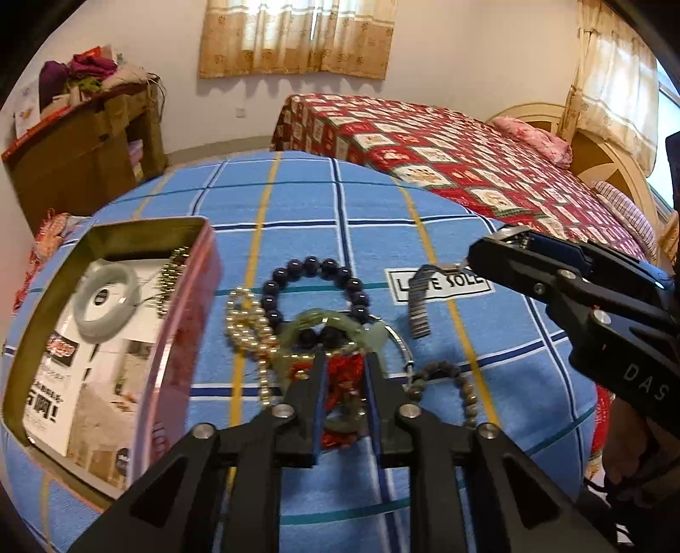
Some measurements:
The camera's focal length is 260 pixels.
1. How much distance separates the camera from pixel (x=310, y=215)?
About 25.0 centimetres
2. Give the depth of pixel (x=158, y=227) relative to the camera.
About 16.9 centimetres
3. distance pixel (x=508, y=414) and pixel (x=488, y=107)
About 276.0 centimetres
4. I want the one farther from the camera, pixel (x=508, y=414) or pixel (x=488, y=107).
Pixel (x=488, y=107)
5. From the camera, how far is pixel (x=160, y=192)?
About 25.4 centimetres
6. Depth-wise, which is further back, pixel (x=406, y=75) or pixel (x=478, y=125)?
Pixel (x=406, y=75)
